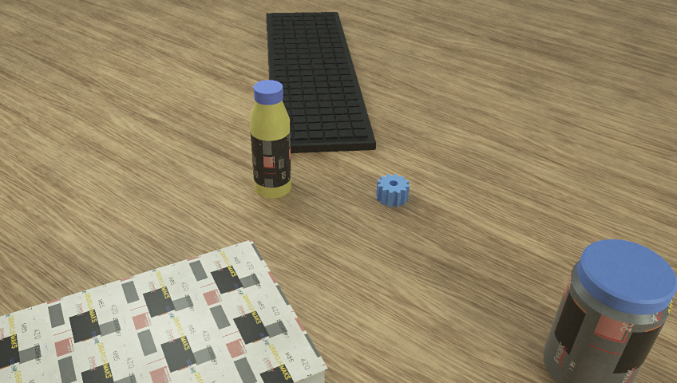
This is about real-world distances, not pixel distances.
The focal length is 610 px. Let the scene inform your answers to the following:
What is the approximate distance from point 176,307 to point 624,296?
349 millimetres

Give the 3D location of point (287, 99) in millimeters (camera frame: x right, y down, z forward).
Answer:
(-71, -127, 844)

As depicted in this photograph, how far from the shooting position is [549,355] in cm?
50.7

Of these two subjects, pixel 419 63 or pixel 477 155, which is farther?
pixel 419 63

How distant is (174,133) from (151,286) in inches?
12.14

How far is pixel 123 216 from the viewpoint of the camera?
66.4 cm

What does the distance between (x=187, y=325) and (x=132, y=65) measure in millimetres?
573

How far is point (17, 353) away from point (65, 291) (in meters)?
0.103

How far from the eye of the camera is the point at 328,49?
0.974 meters

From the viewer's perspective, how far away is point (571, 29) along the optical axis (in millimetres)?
1110

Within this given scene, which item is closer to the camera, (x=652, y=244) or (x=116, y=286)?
(x=116, y=286)

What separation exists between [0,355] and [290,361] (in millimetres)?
224

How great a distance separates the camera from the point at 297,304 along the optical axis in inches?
22.48

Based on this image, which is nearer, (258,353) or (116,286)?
(258,353)

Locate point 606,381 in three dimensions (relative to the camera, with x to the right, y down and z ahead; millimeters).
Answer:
(206, 146, 473)

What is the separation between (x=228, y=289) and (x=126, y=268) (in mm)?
129

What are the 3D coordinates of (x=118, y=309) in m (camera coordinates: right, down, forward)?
(-0.185, 0.099, 0.515)

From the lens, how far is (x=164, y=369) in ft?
1.542

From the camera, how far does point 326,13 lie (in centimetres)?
109.4

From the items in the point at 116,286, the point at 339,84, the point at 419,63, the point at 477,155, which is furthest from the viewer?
the point at 419,63

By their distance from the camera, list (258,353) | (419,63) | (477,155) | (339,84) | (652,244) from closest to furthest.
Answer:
(258,353), (652,244), (477,155), (339,84), (419,63)

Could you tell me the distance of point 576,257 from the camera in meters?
0.632

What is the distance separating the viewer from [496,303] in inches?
22.77
